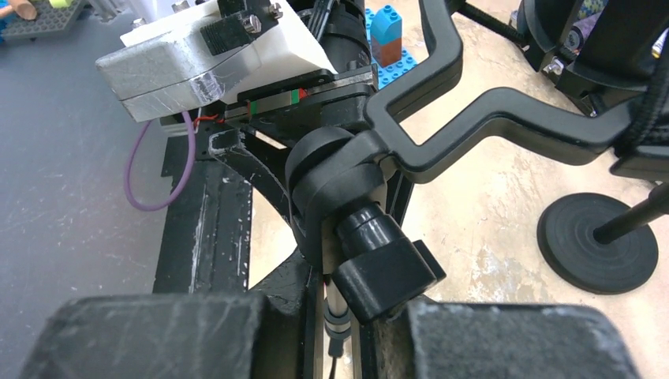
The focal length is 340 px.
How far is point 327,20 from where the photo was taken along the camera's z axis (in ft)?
0.60

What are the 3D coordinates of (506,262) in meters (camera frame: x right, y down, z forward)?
(0.179, 0.074, 0.368)

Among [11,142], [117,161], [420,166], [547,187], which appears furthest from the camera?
[11,142]

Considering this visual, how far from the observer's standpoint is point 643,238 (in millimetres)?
346

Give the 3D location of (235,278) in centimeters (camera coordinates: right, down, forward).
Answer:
(-12.1, 9.7, 39.3)

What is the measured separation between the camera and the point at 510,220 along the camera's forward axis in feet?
1.27

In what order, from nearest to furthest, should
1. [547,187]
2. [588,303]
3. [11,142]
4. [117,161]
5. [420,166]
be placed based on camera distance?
[420,166] → [588,303] → [547,187] → [117,161] → [11,142]

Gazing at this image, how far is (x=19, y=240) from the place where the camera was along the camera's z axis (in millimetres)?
445

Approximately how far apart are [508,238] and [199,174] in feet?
1.29

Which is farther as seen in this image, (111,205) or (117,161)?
(117,161)

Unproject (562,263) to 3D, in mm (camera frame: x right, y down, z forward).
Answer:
(227, 71, 348)

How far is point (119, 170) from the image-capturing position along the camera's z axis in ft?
1.56

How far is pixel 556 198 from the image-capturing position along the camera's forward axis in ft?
1.29

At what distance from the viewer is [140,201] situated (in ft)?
1.47

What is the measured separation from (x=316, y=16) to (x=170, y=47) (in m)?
0.10

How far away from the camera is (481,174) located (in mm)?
417

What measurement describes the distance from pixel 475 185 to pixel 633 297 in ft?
0.61

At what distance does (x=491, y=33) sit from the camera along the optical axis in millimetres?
519

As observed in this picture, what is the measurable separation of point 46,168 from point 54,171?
0.060ft

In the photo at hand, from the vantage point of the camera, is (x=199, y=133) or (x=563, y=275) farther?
(x=199, y=133)

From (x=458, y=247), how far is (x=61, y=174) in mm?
550

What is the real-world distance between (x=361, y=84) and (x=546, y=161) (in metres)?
0.36

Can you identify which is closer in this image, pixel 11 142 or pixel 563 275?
pixel 563 275
